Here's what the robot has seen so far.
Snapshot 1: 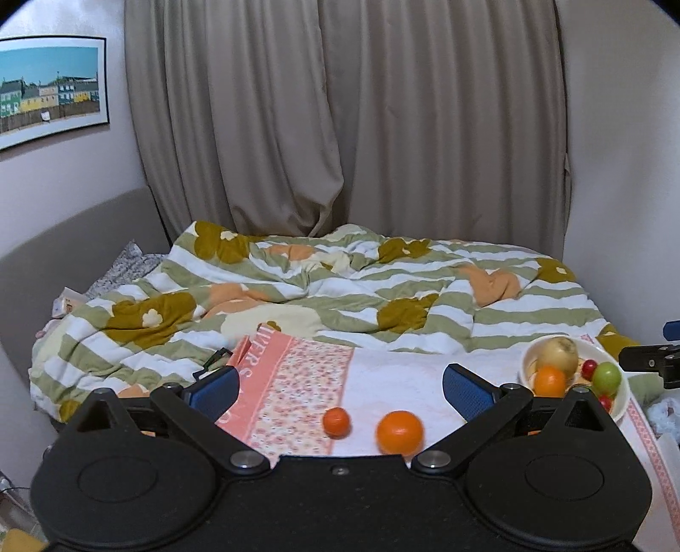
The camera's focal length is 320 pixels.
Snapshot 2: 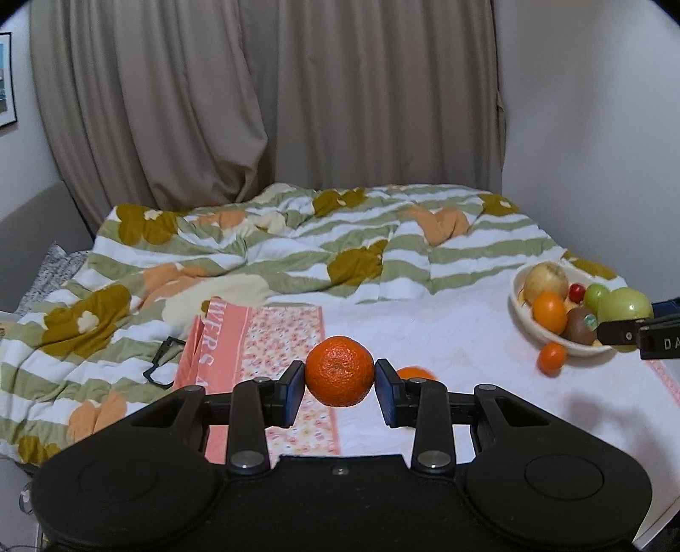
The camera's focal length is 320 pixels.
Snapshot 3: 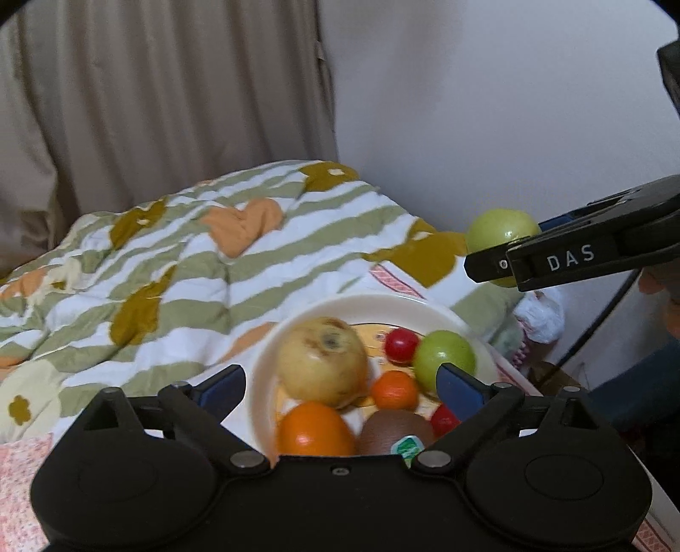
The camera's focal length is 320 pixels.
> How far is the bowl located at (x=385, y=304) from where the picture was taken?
0.297 meters
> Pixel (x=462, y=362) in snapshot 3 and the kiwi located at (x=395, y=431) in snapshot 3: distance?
0.076 meters
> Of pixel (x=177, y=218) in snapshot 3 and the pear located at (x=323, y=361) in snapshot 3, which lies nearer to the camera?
the pear located at (x=323, y=361) in snapshot 3
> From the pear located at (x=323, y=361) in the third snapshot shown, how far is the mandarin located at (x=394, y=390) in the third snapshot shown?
0.057 meters
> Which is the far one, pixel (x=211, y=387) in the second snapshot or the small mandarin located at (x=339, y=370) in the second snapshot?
pixel (x=211, y=387) in the second snapshot
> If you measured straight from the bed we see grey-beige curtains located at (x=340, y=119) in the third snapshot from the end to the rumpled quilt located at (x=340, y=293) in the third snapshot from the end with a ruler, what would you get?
0.832 meters
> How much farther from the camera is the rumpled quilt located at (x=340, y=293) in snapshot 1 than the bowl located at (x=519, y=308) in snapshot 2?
0.641 meters
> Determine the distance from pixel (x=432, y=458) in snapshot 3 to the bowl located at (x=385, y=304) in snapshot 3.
0.238 meters
